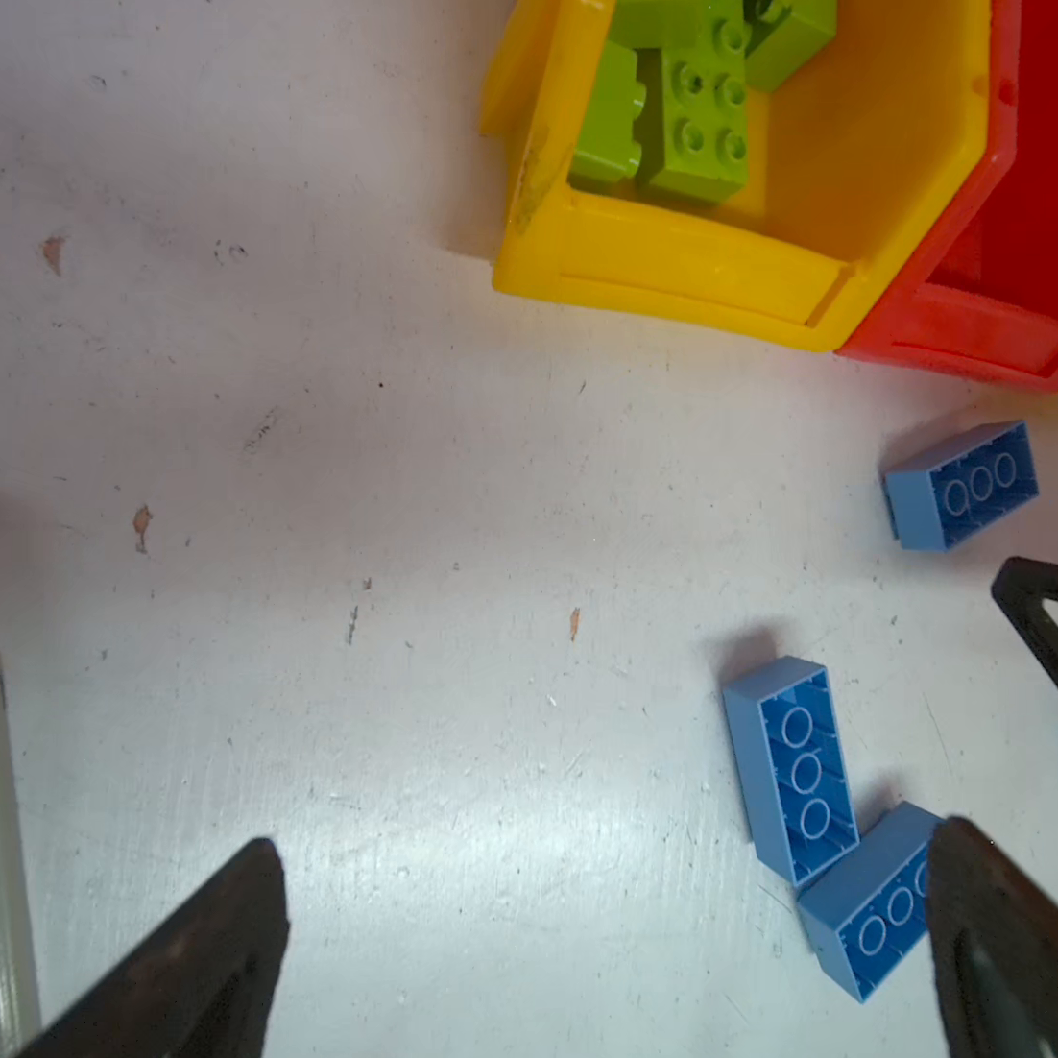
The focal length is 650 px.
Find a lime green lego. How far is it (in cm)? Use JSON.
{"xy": [690, 129], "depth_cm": 20.2}
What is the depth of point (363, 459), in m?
0.183
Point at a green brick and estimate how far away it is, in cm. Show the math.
Location: (792, 29)
Endpoints: (748, 18), (836, 20)
Span in the image = √((836 - 748)² + (20 - 18)²) = 88 px
Physical span ≈ 2.8 cm
Distance from the camera = focal length × physical span / span in the image = 650 × 2.8 / 88 = 20.7 cm
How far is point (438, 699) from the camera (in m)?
0.192
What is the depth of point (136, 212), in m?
0.161
